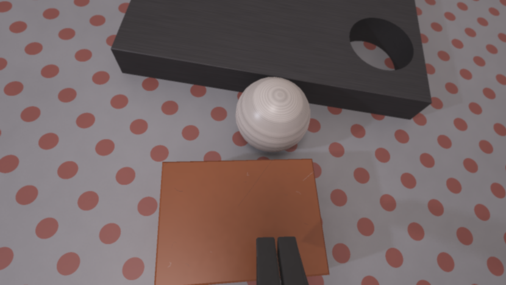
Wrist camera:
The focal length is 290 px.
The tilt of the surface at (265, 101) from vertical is 67 degrees.
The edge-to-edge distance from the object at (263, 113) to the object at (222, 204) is 0.3 inches.
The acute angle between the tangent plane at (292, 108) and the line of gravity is 65 degrees.
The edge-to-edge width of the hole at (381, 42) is 1.8 inches.
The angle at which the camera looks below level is 66 degrees.
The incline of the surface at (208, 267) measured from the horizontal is 0 degrees.
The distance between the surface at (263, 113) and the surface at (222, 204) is 1.9 inches.
